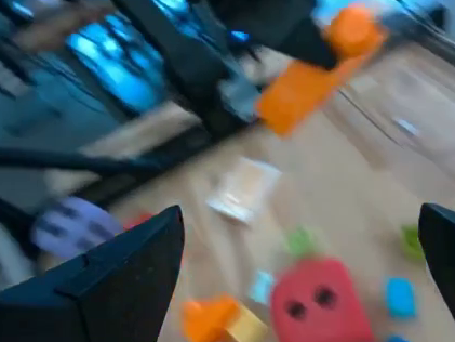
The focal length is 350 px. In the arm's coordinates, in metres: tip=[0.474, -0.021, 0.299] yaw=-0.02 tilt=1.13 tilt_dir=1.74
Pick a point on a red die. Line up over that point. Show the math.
Red die: pixel (323, 297)
Spot straight below the gripper: below the picture
Offset right in the picture ≈ -0.053 m
Offset up in the picture ≈ 0.065 m
Picture right, in the arm's axes = (cos(yaw), sin(yaw)) = (cos(-0.02), sin(-0.02)) = (1.000, -0.020)
Picture up, in the arm's axes = (-sin(yaw), cos(yaw)) = (0.020, 1.000)
Move = offset right × picture right + offset up × picture up = -0.053 × (1.000, -0.020) + 0.065 × (0.020, 1.000) = (-0.052, 0.066) m
New position = tip + move = (0.474, -0.021) + (-0.052, 0.066) = (0.422, 0.045) m
Distance to move = √((-0.052)² + 0.066²) = 0.084 m
Lined up to begin with (within 0.02 m)? 0.084 ≥ 0.02, so no
